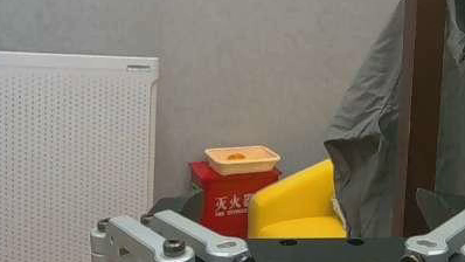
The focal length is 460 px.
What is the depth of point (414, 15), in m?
0.541
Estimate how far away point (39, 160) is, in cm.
138.5
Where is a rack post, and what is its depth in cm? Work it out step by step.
Location: (420, 169)
Edge pixels: (406, 19), (444, 21)
Size in the image = sqrt((444 - 406)^2 + (21 - 19)^2) = 38 px
True size ≈ 4.4 cm
Depth = focal length * true size / size in the image = 460 * 4.4 / 38 = 53.3 cm
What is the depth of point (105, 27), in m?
1.791
